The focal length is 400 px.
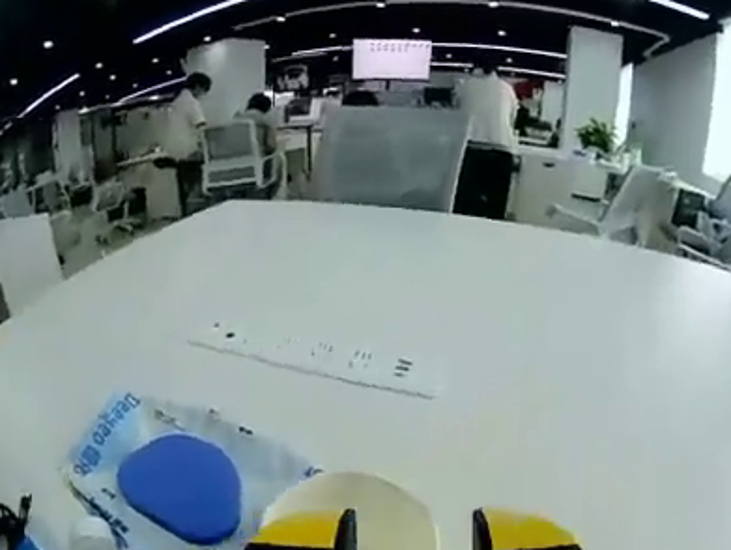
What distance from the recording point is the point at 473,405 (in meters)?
0.318

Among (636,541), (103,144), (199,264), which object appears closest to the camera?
(636,541)

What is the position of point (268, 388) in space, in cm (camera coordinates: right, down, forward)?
(-9.1, 10.2, 34.7)

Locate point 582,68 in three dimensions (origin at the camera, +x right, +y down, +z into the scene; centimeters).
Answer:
(262.7, -277.3, 401.8)

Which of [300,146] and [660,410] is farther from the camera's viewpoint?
[300,146]

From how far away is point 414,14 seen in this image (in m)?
4.637

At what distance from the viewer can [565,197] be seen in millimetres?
2545

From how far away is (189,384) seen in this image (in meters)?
0.354

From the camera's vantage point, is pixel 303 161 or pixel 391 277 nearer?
pixel 391 277

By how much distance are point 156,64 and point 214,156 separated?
3.473 meters

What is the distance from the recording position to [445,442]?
28.1 cm

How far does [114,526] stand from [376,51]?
3199 millimetres

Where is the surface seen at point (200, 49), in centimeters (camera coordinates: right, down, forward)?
(-237.1, -327.1, 463.1)

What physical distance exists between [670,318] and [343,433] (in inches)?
19.23

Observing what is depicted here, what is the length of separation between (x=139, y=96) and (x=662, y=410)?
634.7 centimetres

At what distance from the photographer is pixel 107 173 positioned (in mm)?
4381

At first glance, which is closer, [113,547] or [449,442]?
[113,547]

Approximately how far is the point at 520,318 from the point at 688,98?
4.474m

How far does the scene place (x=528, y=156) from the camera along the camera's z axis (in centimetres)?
251.3

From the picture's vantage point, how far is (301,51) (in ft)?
17.265

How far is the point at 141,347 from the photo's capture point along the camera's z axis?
417 mm

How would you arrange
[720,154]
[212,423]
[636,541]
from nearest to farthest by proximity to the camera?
[636,541], [212,423], [720,154]

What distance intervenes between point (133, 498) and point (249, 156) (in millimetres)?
2868
